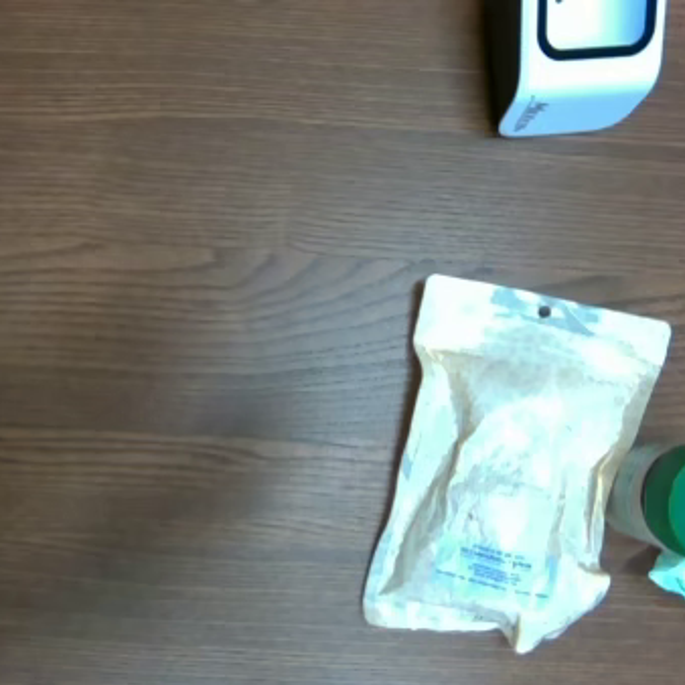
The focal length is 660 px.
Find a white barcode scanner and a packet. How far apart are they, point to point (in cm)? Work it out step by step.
White barcode scanner: at (576, 49), depth ≈ 38.5 cm
Packet: at (540, 363), depth ≈ 42.0 cm
Difference across the image ≈ 18.5 cm
Depth difference = 42.0 - 38.5 = 3.5 cm
Distance = sqrt(difference across the image^2 + depth difference^2) = sqrt(18.5^2 + 3.5^2) = 18.8 cm
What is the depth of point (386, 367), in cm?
43.6
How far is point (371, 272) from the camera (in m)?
0.438
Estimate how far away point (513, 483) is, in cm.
41.1
